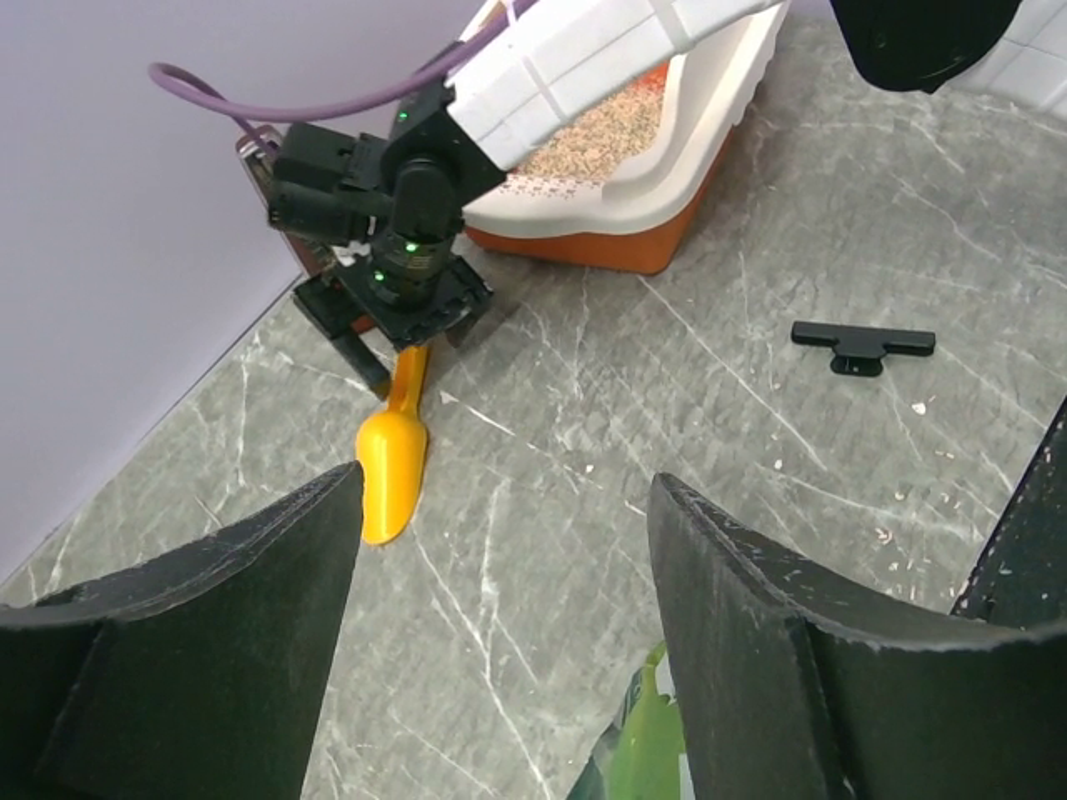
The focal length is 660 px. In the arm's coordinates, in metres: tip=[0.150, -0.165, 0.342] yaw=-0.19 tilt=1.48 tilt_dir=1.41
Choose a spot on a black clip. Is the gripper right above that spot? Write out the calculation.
Black clip: at (861, 349)
Going straight down, the gripper lands at: (675, 713)
Gap right in the picture ≈ 0.166 m
Gap up in the picture ≈ 0.240 m
Picture right, in the arm's axes = (cos(yaw), sin(yaw)) = (cos(-0.19), sin(-0.19)) = (0.982, -0.189)
Picture up, in the arm's axes = (-sin(yaw), cos(yaw)) = (0.189, 0.982)
Move = gap right · picture right + gap up · picture up = 0.166 · (0.982, -0.189) + 0.240 · (0.189, 0.982) = (0.208, 0.204) m
New position = tip + move = (0.150, -0.165) + (0.208, 0.204) = (0.358, 0.039) m
Length of the move = √(0.208² + 0.204²) = 0.291 m
Lined up (within 0.02 m)? 0.291 ≥ 0.02, so no
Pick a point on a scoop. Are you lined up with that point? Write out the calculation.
Scoop: at (390, 440)
Going straight down, the gripper lands at: (675, 713)
Gap right in the picture ≈ -0.213 m
Gap up in the picture ≈ 0.215 m
Picture right, in the arm's axes = (cos(yaw), sin(yaw)) = (cos(-0.19), sin(-0.19)) = (0.982, -0.189)
Picture up, in the arm's axes = (-sin(yaw), cos(yaw)) = (0.189, 0.982)
Move = gap right · picture right + gap up · picture up = -0.213 · (0.982, -0.189) + 0.215 · (0.189, 0.982) = (-0.169, 0.251) m
New position = tip + move = (0.150, -0.165) + (-0.169, 0.251) = (-0.019, 0.086) m
Length of the move = √((-0.169)² + 0.251²) = 0.303 m
Lined up (within 0.02 m)? 0.303 ≥ 0.02, so no
